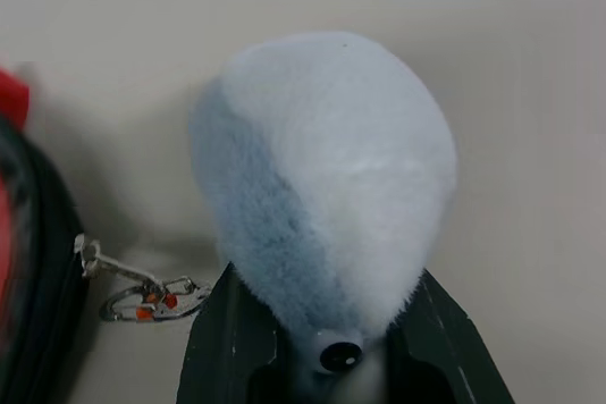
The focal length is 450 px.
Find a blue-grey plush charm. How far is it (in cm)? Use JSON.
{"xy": [322, 149], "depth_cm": 6.4}
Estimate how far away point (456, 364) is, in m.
0.060
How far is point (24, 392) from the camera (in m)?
0.114
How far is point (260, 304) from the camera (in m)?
0.068
